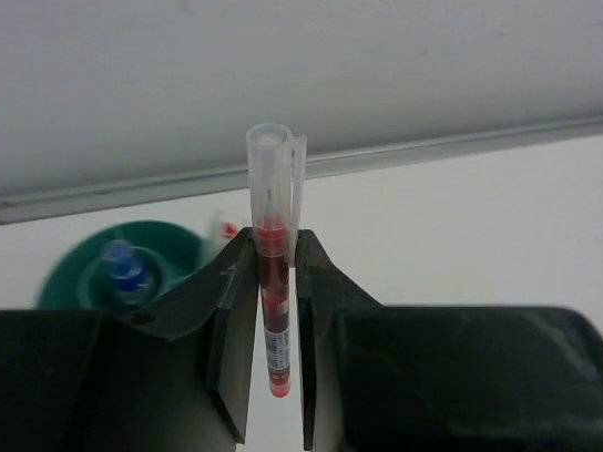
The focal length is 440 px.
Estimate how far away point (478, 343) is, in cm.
3.3
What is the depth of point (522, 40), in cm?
56.3
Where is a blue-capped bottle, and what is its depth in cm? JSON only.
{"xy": [133, 286], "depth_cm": 31.2}
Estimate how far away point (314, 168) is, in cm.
58.3
